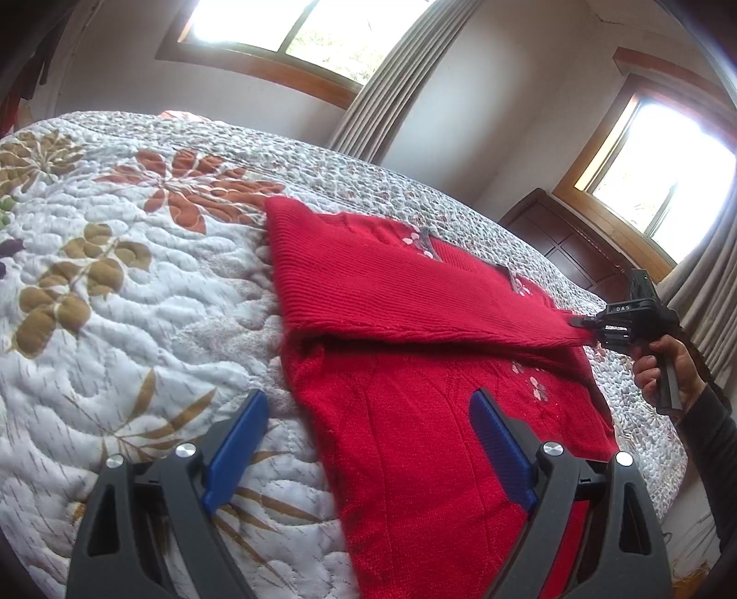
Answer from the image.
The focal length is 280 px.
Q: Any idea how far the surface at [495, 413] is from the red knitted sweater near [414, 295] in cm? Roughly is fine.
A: Around 13 cm.
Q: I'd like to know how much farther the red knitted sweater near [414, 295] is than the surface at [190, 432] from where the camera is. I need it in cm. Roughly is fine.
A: Around 13 cm.
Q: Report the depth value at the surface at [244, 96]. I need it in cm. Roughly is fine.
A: Around 124 cm.
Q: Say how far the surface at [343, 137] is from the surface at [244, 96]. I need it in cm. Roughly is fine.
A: Around 71 cm.
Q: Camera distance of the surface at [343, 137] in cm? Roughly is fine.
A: Around 147 cm.
